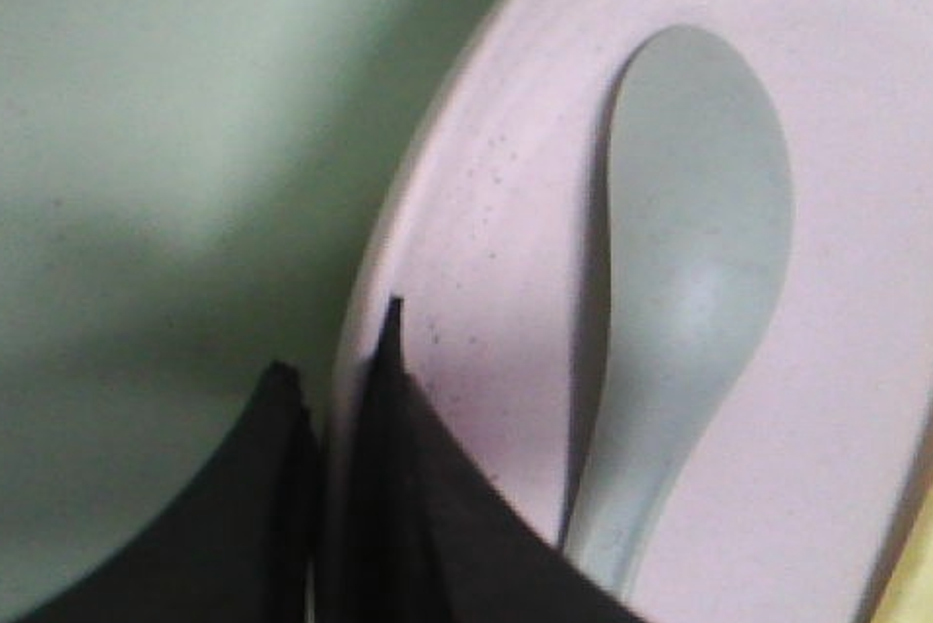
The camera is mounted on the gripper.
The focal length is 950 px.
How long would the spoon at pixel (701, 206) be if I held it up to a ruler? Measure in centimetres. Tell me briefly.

8.2cm end to end.

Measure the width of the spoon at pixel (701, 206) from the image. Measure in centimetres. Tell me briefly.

2.7cm wide.

